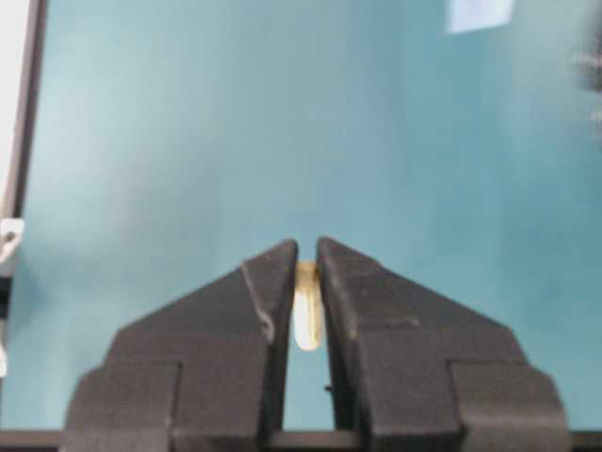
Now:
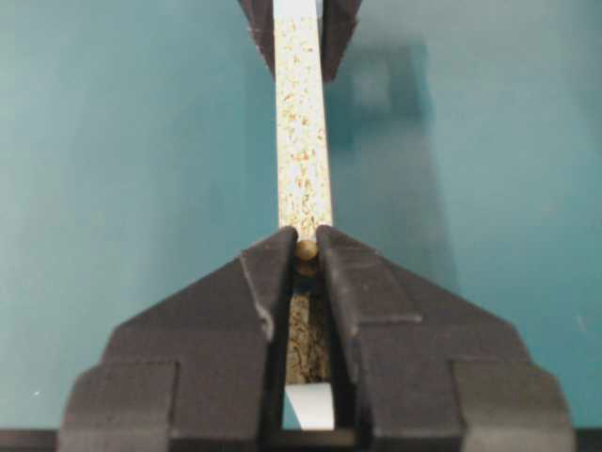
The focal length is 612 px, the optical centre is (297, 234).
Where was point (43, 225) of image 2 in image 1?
out of view
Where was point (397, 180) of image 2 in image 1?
out of view
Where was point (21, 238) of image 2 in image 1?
out of view
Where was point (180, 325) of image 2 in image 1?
on the gripper
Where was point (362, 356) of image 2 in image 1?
on the gripper
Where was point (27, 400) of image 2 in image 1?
out of view
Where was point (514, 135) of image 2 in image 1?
out of view
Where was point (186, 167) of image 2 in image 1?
out of view
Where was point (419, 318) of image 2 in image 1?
on the gripper
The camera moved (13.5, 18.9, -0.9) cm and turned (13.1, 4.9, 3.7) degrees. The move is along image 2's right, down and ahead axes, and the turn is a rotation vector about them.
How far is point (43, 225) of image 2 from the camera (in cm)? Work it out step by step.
Same point in image 1: out of view, so can't triangulate
Estimated depth ≈ 22.0 cm
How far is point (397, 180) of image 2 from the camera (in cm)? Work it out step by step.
Same point in image 1: out of view, so can't triangulate
Estimated depth ≈ 20.7 cm
